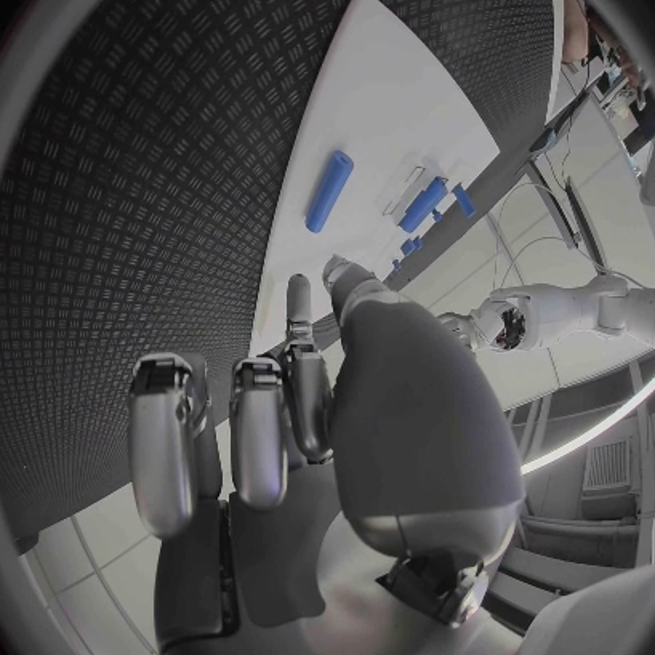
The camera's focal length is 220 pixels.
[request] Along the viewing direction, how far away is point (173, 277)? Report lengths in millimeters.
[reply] 116 millimeters from the camera.
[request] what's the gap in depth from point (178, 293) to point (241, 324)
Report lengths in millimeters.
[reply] By about 104 millimeters.
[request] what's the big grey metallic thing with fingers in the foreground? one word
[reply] hand
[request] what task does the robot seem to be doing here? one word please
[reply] assembly
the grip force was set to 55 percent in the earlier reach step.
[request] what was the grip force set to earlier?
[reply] it was set to 55 percent.
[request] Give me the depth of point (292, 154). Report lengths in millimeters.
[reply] Its depth is about 102 millimeters.
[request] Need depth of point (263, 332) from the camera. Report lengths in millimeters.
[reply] Approximately 291 millimeters.
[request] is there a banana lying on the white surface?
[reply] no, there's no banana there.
